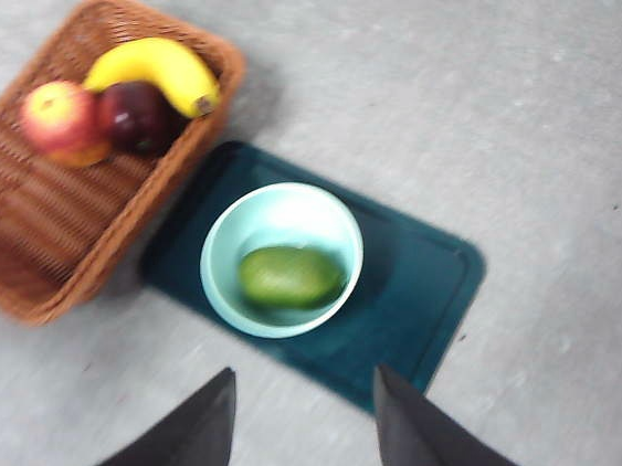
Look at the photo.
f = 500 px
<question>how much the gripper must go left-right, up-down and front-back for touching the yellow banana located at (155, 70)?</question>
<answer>Left by 125 millimetres; up by 72 millimetres; forward by 351 millimetres</answer>
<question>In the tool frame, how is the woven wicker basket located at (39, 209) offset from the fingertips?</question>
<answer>Left by 249 millimetres; down by 51 millimetres; forward by 356 millimetres</answer>
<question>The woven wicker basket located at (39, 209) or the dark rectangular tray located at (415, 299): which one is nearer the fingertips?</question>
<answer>The dark rectangular tray</answer>
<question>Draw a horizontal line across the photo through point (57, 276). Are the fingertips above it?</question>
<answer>No</answer>
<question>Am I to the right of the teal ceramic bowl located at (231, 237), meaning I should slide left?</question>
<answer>Yes</answer>
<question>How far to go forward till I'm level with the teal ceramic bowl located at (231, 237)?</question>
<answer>Approximately 273 millimetres</answer>
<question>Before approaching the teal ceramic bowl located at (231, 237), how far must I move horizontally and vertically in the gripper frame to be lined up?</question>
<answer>Left by 57 millimetres; down by 52 millimetres</answer>
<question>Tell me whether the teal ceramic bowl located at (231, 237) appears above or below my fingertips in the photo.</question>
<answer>Above</answer>
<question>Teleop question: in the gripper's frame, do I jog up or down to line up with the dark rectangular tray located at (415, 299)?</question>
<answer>Down</answer>
